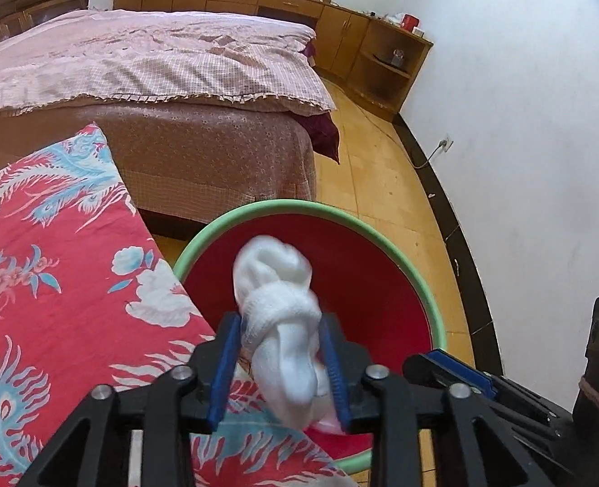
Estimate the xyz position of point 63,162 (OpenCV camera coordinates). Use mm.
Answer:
(-242, -86, 201)

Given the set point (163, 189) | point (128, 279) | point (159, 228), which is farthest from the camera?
point (159, 228)

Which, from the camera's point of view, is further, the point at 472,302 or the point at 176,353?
the point at 472,302

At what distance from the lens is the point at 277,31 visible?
1114 millimetres

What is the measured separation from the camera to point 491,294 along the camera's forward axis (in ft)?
2.990

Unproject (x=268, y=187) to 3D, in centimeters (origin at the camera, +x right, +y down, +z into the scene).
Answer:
(-7.2, -13.2, 64.0)

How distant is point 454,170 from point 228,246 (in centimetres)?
142.3

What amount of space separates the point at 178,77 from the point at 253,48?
0.252 metres

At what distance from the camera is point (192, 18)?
1163 mm

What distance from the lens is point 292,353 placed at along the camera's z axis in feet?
0.366

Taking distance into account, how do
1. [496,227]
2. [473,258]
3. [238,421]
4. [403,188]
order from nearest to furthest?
[238,421] < [496,227] < [473,258] < [403,188]

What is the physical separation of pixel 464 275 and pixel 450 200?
0.425 meters

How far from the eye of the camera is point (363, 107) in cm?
213.0

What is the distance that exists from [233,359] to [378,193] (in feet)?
4.384

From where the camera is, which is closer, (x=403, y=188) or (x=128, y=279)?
(x=128, y=279)

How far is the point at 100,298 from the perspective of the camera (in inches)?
5.58

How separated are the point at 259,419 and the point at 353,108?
229.0cm

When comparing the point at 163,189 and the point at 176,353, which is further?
the point at 163,189

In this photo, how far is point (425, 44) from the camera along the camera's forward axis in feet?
5.142

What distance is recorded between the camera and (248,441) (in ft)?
0.389

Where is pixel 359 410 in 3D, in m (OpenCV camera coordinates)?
(0.018, 0.047, 0.067)

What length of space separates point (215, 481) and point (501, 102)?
1.532 metres

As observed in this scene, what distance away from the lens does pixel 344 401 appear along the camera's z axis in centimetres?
7.1
